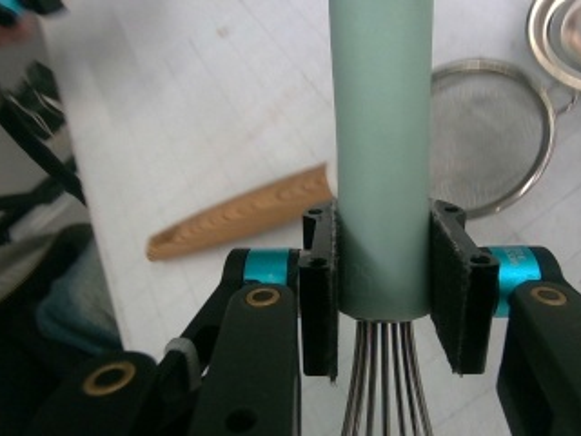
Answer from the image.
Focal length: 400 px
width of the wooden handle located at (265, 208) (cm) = 2
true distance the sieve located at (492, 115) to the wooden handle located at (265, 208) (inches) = 4
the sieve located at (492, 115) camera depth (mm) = 177
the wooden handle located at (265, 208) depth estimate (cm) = 18
